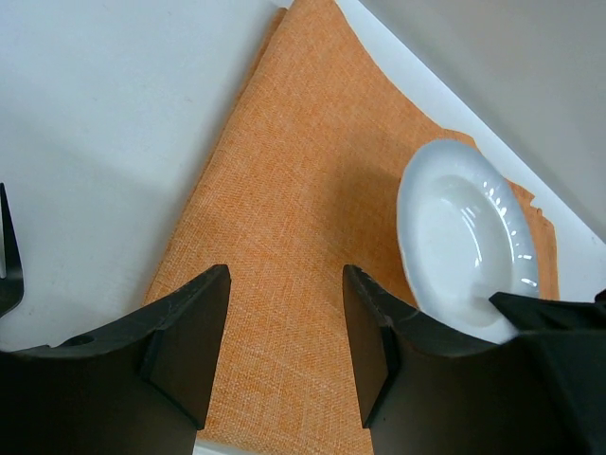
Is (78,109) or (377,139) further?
(377,139)

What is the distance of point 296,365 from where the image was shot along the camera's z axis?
8.99 inches

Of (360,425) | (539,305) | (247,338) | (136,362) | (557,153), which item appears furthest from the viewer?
(557,153)

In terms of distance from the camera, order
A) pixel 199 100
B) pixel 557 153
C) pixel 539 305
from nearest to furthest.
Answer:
pixel 199 100 → pixel 539 305 → pixel 557 153

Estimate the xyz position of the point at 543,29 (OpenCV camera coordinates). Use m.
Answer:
(0.308, -0.262, 0.473)

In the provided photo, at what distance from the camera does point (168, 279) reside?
194mm

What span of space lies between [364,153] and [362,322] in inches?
10.25

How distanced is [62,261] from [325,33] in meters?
0.28

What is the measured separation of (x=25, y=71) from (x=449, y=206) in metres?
0.32

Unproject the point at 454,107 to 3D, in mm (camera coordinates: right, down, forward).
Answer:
(214, -179, 526)

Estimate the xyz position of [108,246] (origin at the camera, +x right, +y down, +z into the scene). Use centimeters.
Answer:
(-10.8, 0.8, 20.2)

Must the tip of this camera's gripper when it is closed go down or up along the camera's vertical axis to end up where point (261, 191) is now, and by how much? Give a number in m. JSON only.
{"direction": "up", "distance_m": 0.045}

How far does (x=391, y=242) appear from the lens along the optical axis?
1.078ft

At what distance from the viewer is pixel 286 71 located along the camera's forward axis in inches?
11.56

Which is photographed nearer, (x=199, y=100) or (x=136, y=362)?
(x=136, y=362)

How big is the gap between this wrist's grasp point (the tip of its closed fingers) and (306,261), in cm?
11.7

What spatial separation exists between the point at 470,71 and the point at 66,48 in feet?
1.69

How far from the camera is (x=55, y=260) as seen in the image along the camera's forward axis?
0.610 feet

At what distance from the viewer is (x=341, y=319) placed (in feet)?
0.88

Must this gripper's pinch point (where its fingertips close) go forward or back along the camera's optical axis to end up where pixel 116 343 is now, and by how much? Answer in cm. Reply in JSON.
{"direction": "back", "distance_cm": 7.9}

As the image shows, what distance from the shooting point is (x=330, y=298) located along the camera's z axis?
26.9 centimetres

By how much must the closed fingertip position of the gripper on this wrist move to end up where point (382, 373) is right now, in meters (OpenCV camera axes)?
(0.023, 0.016, -0.065)

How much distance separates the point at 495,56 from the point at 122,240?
1.776 feet

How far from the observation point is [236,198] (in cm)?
24.0

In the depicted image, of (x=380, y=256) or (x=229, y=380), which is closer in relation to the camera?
(x=229, y=380)

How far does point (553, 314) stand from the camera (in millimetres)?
298

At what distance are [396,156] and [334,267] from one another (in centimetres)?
15.4
